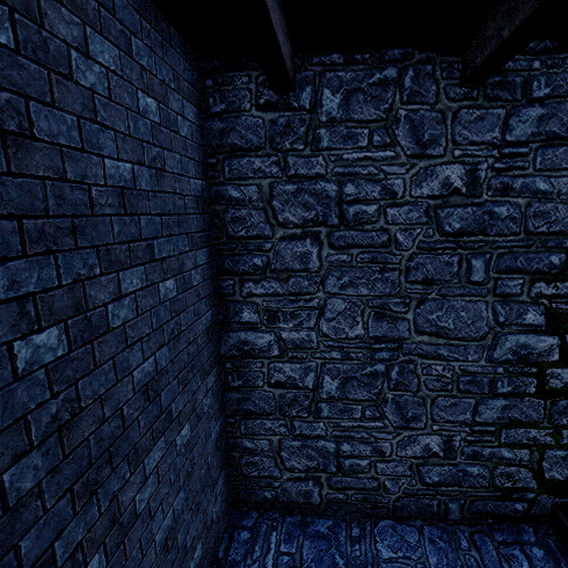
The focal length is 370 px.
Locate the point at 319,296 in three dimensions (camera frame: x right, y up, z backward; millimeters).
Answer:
(455, -161, -4653)

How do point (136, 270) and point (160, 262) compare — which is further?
point (160, 262)

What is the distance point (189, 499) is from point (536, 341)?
174 inches

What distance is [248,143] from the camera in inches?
175

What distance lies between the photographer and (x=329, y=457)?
506cm

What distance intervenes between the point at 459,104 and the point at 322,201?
1.78m

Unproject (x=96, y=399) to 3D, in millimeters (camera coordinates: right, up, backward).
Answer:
(-1177, -733, -2368)

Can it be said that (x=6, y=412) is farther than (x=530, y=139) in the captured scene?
No

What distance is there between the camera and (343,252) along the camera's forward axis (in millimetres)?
4513

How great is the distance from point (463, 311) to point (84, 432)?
4.10 metres

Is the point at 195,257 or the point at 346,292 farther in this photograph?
the point at 346,292

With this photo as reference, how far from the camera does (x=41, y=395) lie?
193cm

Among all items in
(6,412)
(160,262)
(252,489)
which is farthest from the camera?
(252,489)

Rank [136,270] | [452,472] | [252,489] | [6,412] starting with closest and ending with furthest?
[6,412], [136,270], [452,472], [252,489]

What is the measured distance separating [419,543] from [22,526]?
15.7 ft

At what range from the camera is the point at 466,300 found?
4422 mm

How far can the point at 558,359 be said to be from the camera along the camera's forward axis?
4403mm

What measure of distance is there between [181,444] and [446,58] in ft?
15.9

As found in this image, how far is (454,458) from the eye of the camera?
4.82 meters

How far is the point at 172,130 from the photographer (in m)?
3.56

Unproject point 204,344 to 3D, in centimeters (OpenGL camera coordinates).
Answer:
(-91, -71, -432)

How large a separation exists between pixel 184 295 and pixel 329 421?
8.75ft

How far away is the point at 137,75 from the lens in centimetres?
297
